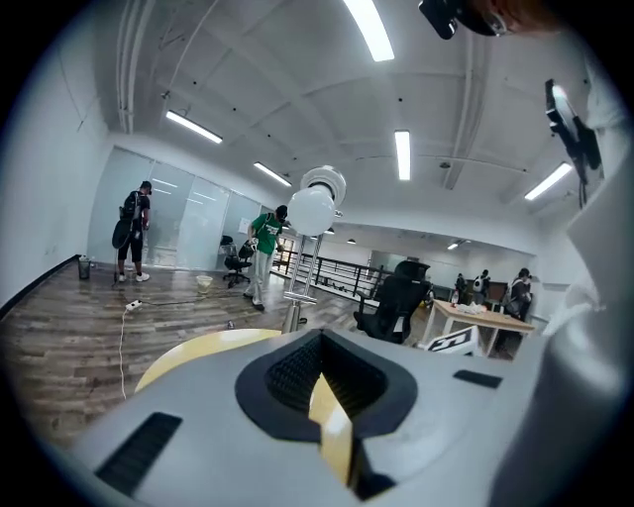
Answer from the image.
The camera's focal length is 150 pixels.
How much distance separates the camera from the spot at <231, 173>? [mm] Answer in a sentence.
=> The spot at <231, 173> appears at a camera distance of 3741 mm.
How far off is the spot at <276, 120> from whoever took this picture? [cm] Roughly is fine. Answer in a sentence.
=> From the viewpoint of this photo, the spot at <276, 120> is 264 cm away.
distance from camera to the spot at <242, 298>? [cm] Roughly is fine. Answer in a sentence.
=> The z-distance from the camera to the spot at <242, 298> is 253 cm.
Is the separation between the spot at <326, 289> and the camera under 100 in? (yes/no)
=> No
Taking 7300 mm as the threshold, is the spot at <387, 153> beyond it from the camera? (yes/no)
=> No
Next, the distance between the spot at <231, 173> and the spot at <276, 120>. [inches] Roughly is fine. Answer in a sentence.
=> The spot at <231, 173> and the spot at <276, 120> are 82 in apart.
